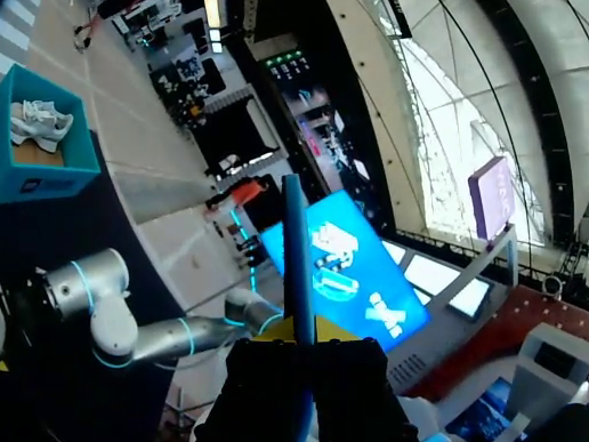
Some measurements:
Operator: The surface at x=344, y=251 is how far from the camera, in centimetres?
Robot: 145.9
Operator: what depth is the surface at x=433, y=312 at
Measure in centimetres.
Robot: 171.0
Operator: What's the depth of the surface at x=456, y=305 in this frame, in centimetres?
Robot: 235.8
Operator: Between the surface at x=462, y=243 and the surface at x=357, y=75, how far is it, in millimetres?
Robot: 4854
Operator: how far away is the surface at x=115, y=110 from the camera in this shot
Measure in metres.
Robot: 2.530
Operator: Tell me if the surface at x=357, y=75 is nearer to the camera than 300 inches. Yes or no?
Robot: yes
